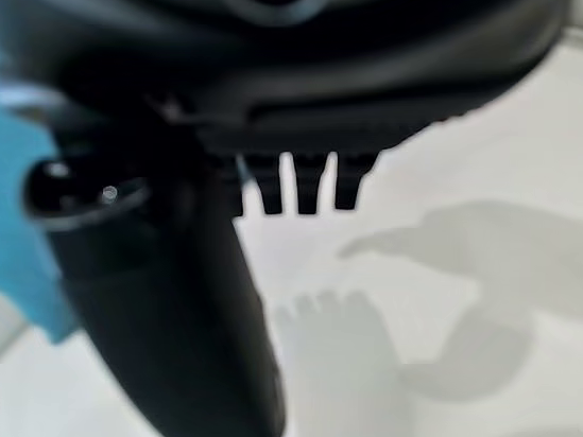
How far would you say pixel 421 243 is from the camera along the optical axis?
27.5cm

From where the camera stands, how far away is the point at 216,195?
7.2 cm

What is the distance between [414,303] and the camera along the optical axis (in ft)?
0.84

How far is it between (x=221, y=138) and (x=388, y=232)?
0.26m

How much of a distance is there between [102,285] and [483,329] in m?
0.24

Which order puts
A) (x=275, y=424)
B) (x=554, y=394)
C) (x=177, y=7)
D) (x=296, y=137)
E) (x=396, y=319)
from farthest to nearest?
(x=396, y=319), (x=554, y=394), (x=275, y=424), (x=296, y=137), (x=177, y=7)

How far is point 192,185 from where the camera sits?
2.59 inches

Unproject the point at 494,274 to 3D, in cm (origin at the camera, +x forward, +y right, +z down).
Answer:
(23.2, 15.0, 4.1)

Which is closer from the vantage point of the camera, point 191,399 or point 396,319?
point 191,399

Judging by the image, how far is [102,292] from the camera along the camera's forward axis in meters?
0.06

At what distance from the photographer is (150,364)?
72 millimetres

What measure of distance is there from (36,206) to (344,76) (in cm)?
6.0

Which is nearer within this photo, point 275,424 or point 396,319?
point 275,424

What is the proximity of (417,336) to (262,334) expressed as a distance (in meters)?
0.20

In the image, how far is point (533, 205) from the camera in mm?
238

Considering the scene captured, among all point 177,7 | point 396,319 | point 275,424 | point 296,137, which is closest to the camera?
point 177,7

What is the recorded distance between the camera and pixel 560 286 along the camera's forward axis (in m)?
0.21

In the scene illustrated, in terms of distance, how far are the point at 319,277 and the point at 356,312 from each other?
0.06 meters

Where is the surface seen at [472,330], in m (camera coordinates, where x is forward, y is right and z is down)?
(0.224, 0.129, 0.080)

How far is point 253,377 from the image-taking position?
0.267 feet

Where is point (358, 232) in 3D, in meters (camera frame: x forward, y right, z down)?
(0.318, 0.067, 0.015)

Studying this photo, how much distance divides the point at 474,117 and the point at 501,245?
0.450ft

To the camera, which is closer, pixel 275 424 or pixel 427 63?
pixel 427 63
